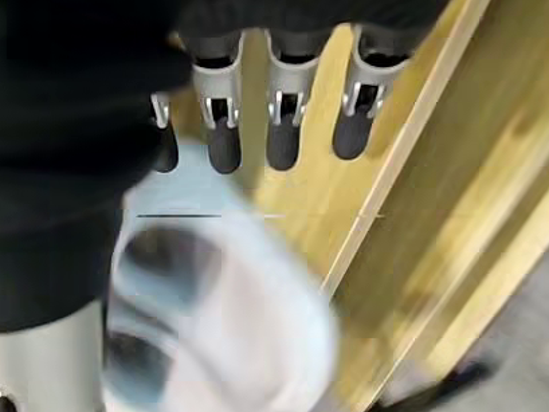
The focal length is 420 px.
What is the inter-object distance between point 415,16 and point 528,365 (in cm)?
63.6

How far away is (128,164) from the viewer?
0.056m

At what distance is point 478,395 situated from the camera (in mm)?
617

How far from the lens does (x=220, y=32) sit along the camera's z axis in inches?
2.97

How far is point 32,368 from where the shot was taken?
2.09 inches

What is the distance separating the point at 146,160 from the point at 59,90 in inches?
0.65

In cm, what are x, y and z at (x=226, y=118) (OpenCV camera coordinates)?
(-1.8, -3.1, 15.5)

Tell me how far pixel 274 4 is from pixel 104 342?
0.205 feet

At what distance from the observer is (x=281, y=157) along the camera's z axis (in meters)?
0.170

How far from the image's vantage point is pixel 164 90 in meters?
0.060

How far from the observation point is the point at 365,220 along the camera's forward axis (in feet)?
0.787

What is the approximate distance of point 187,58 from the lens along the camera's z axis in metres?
0.063

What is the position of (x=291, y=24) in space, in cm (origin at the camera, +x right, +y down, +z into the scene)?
(0.2, -2.9, 7.4)

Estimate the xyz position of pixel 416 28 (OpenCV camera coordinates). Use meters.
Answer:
(0.022, -0.028, 0.077)

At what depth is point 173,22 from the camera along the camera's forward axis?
0.188 ft

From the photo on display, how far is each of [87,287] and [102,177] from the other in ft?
0.056

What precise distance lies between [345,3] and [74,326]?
0.062 m
